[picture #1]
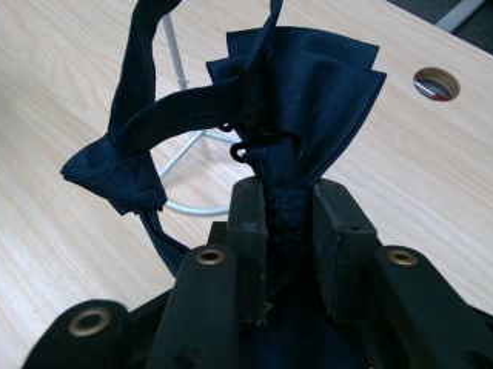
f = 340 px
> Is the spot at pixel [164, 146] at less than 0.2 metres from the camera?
no
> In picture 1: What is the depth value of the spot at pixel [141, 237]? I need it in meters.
approx. 0.281 metres
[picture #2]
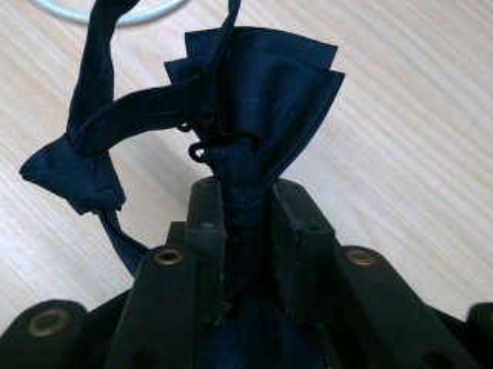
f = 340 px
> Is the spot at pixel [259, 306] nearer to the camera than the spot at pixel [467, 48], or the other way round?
the spot at pixel [259, 306]
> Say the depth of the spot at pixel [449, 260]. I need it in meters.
approx. 0.206 metres
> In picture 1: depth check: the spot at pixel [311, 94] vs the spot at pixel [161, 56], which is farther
the spot at pixel [161, 56]
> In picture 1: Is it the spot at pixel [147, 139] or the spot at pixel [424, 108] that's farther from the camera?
the spot at pixel [424, 108]
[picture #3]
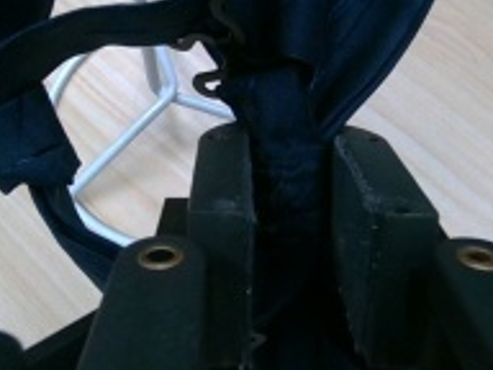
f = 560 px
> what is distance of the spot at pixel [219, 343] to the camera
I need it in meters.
approx. 0.083 metres
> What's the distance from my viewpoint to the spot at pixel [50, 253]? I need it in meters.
approx. 0.253 metres
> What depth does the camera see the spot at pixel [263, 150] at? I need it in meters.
approx. 0.099 metres
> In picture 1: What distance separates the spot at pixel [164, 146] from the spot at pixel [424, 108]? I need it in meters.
approx. 0.266 metres
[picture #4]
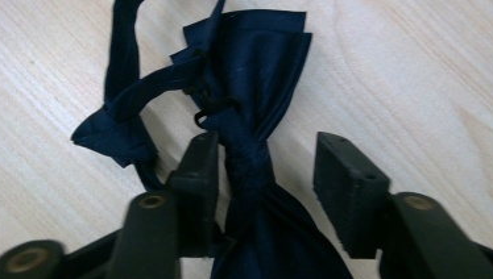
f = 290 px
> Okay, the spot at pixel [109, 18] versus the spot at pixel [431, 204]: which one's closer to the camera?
the spot at pixel [431, 204]
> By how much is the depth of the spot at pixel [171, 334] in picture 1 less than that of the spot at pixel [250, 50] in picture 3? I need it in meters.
0.046 metres
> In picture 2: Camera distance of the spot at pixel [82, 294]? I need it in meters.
approx. 0.164 metres
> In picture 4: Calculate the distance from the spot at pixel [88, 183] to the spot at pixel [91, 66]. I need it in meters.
approx. 0.049 metres
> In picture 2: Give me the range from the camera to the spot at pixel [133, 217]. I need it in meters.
approx. 0.176 metres
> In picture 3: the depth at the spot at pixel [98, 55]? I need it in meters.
approx. 0.290 metres
